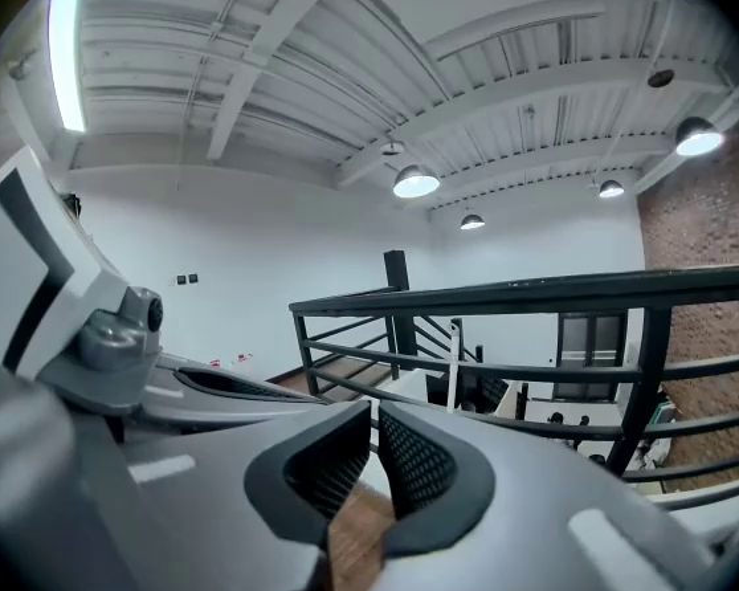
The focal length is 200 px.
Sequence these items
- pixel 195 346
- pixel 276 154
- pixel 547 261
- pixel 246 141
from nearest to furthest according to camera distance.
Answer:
pixel 195 346 → pixel 246 141 → pixel 276 154 → pixel 547 261

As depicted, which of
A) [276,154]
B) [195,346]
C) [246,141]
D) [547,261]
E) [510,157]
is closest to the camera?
[195,346]

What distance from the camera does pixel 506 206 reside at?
4.30m

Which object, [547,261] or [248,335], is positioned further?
[547,261]

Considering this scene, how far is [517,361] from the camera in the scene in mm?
4575

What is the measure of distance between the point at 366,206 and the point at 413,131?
162.7cm

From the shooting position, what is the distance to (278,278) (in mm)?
2344

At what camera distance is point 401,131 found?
2.12 metres

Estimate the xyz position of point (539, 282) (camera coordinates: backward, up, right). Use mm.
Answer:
(-352, 31, 367)

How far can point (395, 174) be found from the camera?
336.5 centimetres

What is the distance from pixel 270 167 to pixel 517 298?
296.8 cm

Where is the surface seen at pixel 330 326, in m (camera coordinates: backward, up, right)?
(-2.871, -0.452, -0.572)

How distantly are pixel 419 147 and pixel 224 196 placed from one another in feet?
9.05

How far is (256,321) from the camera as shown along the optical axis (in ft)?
6.96

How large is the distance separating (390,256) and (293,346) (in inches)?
64.96

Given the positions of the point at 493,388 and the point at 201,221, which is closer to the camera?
the point at 201,221

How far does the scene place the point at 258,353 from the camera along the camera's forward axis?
2.12m

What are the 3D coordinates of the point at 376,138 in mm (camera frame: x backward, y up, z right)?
(-2389, 2178, 84)

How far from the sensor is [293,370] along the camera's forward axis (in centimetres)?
240.3

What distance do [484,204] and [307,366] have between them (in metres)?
5.68

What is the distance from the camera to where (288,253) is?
243.6 centimetres

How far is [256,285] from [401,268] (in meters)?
1.63

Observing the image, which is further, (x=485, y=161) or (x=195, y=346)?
(x=485, y=161)
